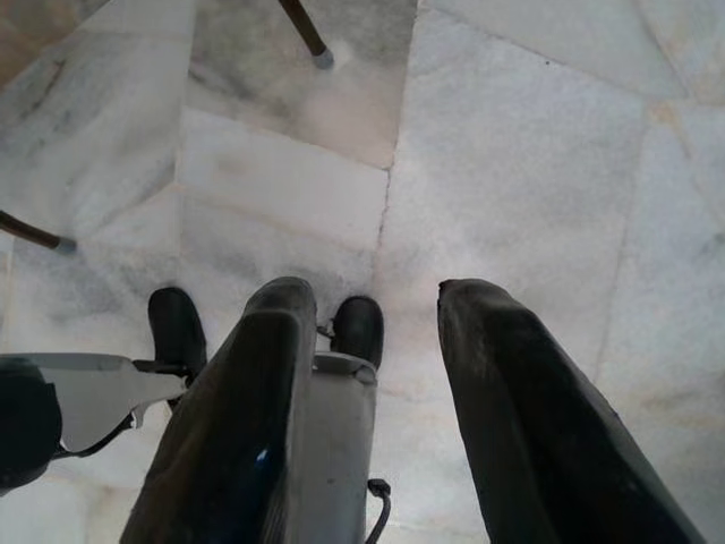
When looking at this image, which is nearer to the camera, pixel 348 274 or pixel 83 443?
pixel 83 443

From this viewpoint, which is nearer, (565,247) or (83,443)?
(83,443)

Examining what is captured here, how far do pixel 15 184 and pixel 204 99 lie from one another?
0.31m

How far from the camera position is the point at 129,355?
2.182 feet

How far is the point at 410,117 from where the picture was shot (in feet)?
2.03

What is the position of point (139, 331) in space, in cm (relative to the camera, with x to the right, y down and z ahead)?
(-32.4, 9.8, 66.2)

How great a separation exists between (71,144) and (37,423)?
469 mm

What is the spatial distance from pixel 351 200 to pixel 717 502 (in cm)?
63.6

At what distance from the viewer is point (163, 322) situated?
24.31 inches

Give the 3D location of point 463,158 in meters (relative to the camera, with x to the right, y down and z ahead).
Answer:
(0.137, -0.143, 0.617)

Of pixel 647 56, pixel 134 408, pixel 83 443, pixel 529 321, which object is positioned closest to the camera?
pixel 529 321

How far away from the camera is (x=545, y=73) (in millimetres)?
607

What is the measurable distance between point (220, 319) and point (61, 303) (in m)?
0.24

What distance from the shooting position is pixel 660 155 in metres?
0.60

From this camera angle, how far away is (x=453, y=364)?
9.0 cm

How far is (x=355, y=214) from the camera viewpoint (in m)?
0.63

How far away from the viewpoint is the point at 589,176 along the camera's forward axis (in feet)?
2.00

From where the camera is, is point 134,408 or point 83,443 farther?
point 134,408

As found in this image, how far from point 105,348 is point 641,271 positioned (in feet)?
2.51

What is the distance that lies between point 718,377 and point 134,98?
0.89 m

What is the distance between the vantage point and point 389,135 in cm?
61.9

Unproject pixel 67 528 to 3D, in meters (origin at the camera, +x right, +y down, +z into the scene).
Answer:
(-0.443, 0.398, 0.680)

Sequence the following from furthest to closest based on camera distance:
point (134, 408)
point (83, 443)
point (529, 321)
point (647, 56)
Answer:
point (647, 56), point (134, 408), point (83, 443), point (529, 321)
